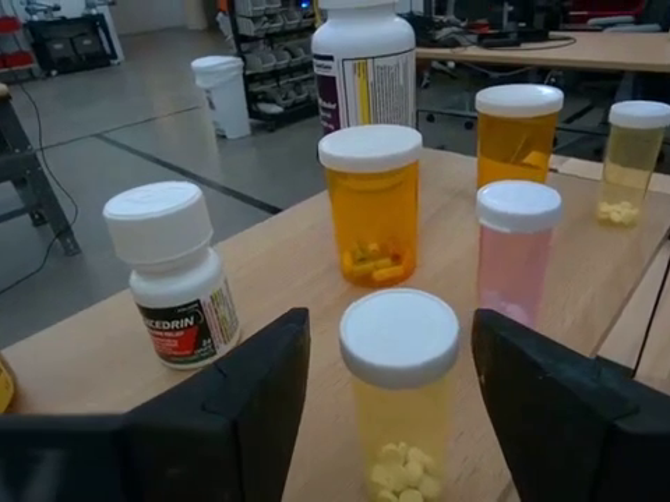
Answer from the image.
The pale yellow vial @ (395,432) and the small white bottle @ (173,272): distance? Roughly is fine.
roughly 4 inches
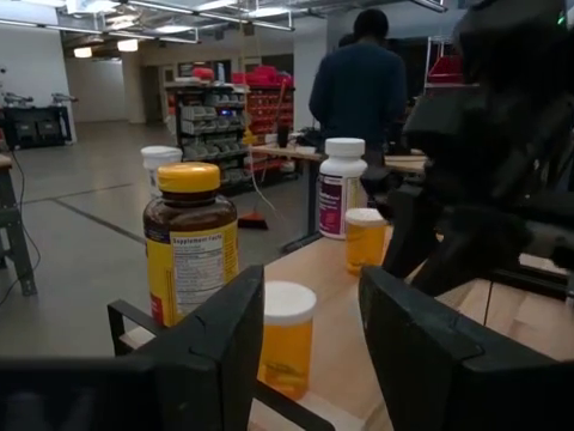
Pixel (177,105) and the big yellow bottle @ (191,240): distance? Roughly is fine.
roughly 159 inches
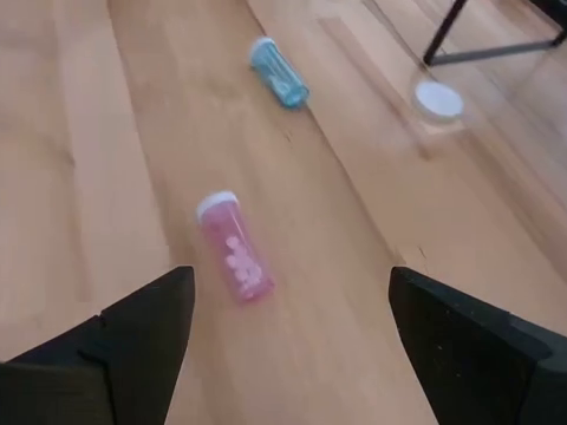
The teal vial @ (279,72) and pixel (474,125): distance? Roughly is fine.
roughly 7 inches
